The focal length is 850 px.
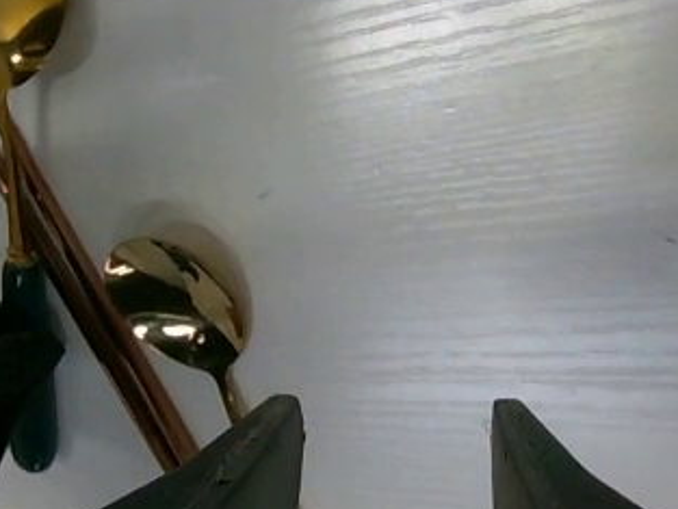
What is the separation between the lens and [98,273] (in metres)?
0.270

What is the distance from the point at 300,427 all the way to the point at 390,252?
0.251ft

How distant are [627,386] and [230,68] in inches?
5.01

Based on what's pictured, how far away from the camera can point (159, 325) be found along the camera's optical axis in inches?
9.48

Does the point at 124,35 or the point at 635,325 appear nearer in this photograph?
the point at 635,325

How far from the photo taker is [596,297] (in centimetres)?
19.6

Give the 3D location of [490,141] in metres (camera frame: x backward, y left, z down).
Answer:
(-0.196, -0.035, -0.026)

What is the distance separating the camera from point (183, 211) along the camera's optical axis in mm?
246

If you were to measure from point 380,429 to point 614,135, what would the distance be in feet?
0.351

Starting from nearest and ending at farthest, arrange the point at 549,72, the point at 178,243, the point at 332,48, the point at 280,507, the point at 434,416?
the point at 280,507, the point at 549,72, the point at 332,48, the point at 434,416, the point at 178,243

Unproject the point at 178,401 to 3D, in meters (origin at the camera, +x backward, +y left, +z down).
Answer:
(-0.274, 0.050, 0.047)

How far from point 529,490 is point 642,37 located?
4.42 inches

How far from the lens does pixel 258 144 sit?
226mm

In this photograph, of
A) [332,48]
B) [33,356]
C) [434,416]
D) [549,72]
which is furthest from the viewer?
[33,356]

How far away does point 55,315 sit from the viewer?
0.930 ft

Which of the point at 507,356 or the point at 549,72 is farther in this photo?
the point at 507,356

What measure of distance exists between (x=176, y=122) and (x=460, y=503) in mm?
131

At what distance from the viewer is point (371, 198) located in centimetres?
21.6

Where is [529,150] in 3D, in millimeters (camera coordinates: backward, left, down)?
(-192, -44, -24)

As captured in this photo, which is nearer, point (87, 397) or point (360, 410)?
point (360, 410)

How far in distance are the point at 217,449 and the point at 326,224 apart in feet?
0.377

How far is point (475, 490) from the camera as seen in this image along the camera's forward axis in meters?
0.232

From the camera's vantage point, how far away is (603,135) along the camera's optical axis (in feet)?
0.601
